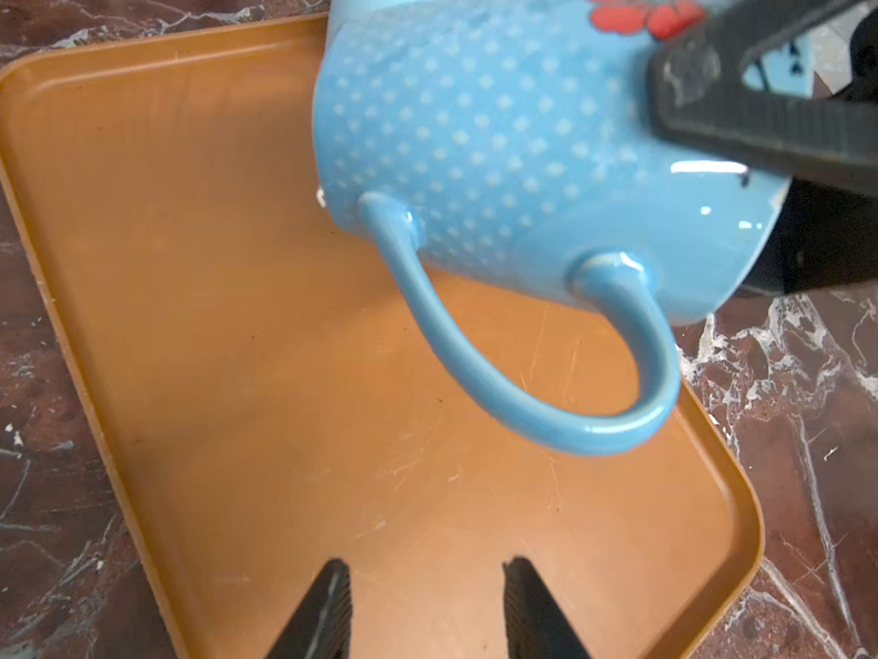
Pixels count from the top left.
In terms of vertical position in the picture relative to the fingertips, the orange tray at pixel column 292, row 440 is further up.
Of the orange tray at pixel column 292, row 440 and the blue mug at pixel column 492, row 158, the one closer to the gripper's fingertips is the blue mug.
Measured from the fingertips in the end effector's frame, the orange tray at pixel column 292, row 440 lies 0.058 m to the left, 0.047 m down and 0.100 m forward.
